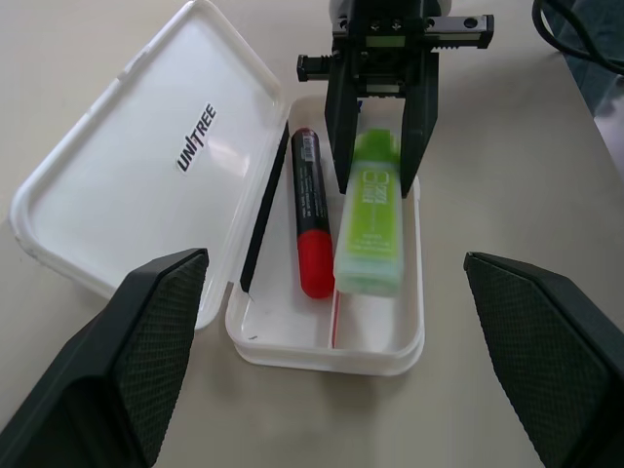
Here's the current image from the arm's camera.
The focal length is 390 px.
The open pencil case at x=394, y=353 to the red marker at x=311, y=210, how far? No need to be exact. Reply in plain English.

Around 9 cm, point to point.

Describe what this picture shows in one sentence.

A black robot gripper holds a green and clear item over a white UNITREE case that has a red and black marker inside, on a pale surface.

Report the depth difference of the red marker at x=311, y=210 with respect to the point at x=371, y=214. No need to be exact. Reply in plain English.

By about 5 cm.

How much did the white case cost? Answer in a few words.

Can't tell from the photo.

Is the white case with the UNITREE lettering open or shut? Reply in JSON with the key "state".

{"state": "open"}

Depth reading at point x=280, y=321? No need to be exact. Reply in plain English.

It's 20 cm away.

